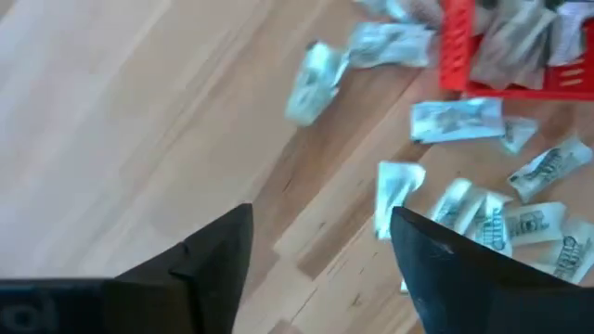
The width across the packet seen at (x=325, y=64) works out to 1.3in.
